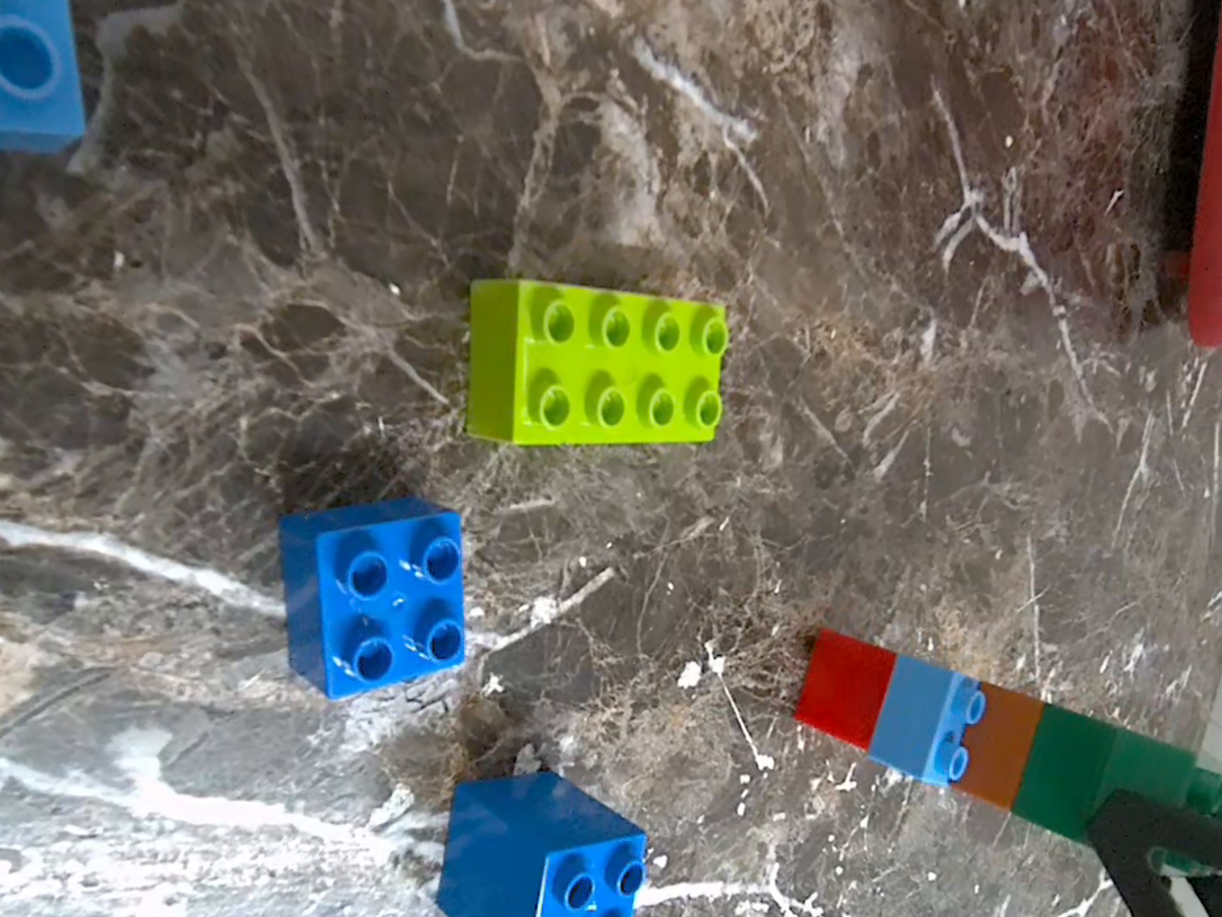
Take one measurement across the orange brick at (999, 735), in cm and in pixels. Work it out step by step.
True span ≈ 3.1 cm
Edge pixels: (980, 800), (1013, 692)
Apparent span = √((1013 - 980)² + (800 - 692)²) = 113 px
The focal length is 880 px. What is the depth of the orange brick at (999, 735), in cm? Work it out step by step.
Depth = focal length · true span / apparent span = 880 · 3.1 / 113 = 24.1 cm
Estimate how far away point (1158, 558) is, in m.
0.52
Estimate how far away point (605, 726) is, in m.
0.25
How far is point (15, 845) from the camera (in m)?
0.16
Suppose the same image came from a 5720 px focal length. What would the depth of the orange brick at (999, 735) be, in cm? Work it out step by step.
Depth = focal length · true span / apparent span = 5720 · 3.1 / 113 = 156.9 cm
